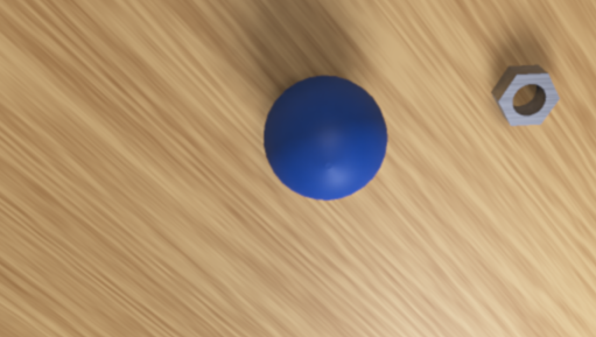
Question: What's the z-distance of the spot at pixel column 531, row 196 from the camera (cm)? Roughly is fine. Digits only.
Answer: 34

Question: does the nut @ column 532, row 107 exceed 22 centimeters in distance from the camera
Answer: yes

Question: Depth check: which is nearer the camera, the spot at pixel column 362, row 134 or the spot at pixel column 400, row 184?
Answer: spot at pixel column 362, row 134

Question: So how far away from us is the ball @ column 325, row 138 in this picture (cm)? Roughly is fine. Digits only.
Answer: 26

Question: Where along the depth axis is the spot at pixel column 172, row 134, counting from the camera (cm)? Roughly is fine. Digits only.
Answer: 32

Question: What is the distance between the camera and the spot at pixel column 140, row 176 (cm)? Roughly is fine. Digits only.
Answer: 33

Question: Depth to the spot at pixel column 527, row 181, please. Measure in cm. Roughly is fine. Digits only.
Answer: 34

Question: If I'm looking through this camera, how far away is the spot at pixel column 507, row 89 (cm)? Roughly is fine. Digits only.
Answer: 30

